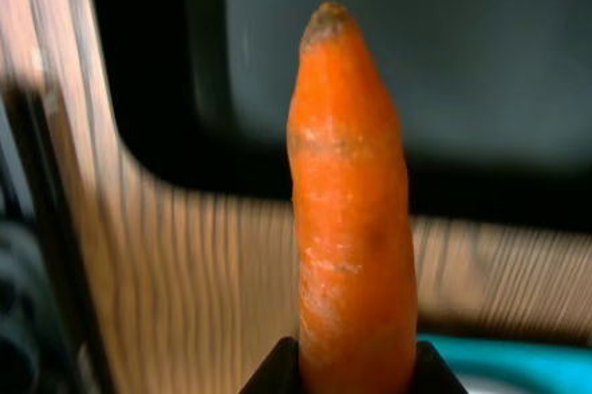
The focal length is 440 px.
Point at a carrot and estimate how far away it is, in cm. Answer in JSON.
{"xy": [346, 154], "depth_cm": 6.8}
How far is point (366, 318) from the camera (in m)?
0.072
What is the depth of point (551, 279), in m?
0.206
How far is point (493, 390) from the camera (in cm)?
23.5
